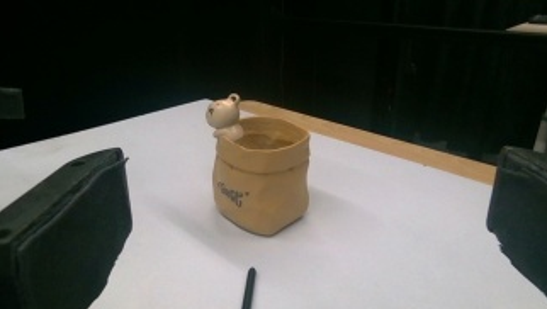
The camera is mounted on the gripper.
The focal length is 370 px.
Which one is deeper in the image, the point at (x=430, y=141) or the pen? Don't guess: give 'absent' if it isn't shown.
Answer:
The point at (x=430, y=141).
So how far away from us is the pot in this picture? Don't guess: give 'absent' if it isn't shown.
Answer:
27.9 centimetres.
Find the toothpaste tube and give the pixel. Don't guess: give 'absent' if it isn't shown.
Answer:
absent
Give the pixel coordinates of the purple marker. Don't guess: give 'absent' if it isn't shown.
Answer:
absent
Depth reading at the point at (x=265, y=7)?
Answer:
138.1 centimetres.
